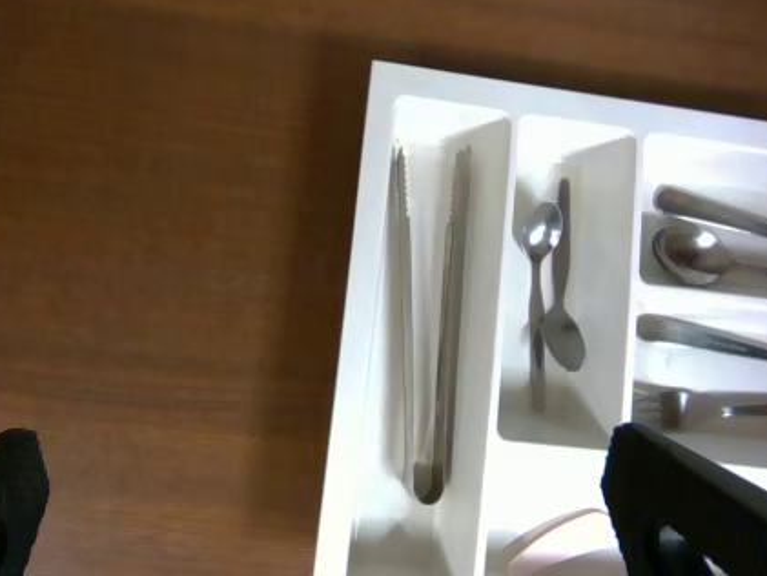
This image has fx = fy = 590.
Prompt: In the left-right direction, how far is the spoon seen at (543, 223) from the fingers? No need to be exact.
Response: 145 millimetres right

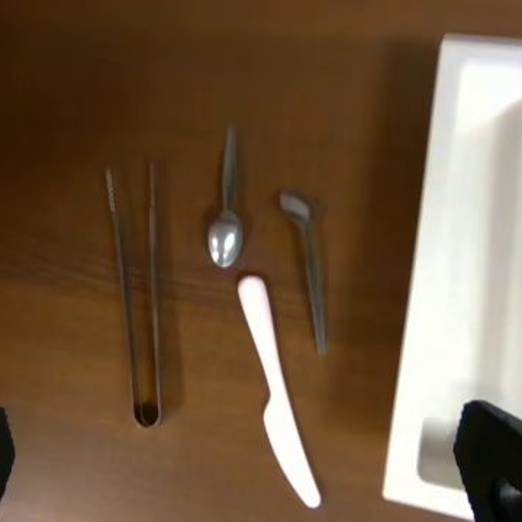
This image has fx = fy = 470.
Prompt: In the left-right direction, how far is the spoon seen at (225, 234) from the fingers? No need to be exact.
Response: 10 millimetres left

